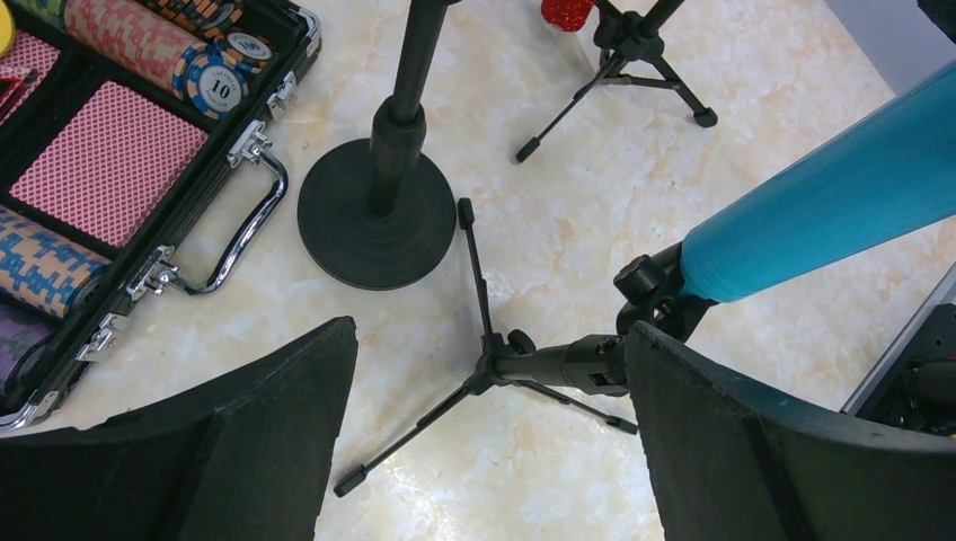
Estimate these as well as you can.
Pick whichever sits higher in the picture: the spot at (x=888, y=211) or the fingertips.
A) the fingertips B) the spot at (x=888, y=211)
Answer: B)
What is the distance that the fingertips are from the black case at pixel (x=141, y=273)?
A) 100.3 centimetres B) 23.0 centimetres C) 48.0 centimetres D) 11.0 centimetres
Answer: B)
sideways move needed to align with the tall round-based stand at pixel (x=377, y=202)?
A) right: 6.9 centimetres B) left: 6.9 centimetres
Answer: B)
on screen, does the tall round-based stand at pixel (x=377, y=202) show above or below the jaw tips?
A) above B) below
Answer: A)
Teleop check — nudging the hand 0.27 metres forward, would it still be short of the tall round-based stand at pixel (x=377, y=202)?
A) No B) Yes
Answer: A)
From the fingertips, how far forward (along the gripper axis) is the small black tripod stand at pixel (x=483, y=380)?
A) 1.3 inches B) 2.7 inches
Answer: B)
